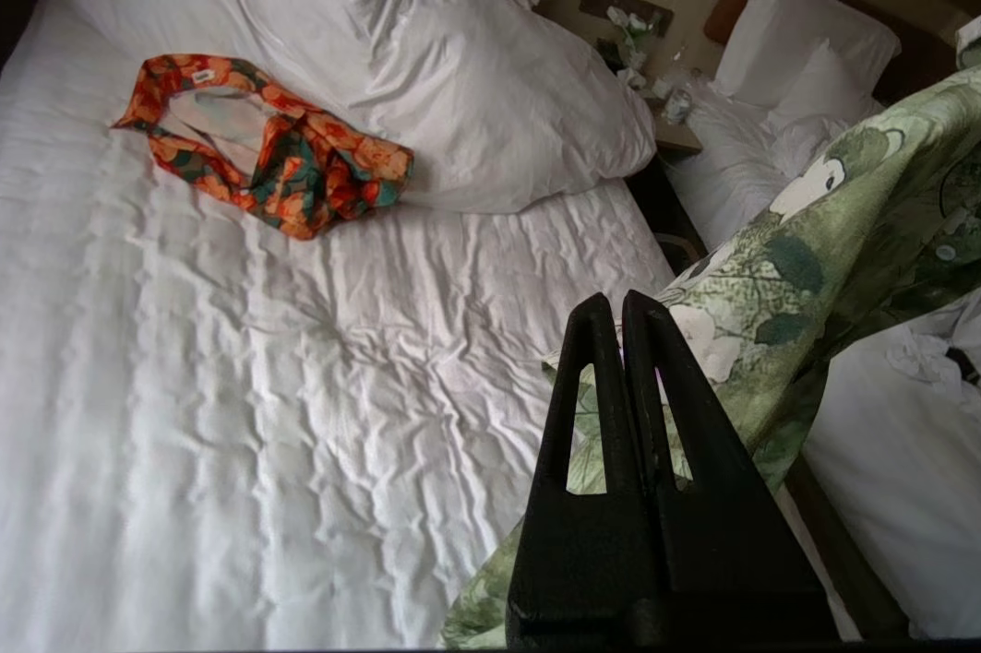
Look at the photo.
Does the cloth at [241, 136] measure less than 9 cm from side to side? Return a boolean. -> false
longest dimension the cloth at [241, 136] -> It's 41.8 cm long.
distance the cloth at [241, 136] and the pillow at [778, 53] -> Estimated: 189.0 cm.
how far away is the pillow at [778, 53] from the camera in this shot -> I'd estimate 212.5 cm.
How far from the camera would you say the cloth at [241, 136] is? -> About 94.4 cm from the camera.
